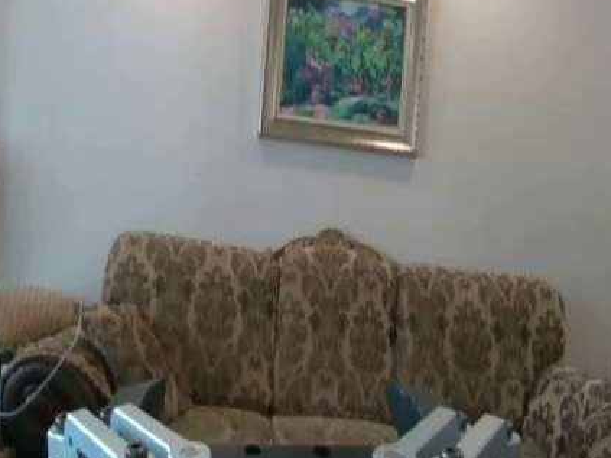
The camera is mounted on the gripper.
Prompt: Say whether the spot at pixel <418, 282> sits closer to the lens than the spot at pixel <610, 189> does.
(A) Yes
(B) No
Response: A

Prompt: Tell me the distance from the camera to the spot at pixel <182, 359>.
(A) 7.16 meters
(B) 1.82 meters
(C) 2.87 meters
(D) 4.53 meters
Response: B

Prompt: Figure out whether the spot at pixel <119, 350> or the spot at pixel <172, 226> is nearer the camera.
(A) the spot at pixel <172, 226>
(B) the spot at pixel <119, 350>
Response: B

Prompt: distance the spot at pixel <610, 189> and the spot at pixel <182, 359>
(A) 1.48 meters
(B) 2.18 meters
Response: B

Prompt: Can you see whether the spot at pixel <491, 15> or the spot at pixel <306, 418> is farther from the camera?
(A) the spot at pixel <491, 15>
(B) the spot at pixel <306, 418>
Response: A

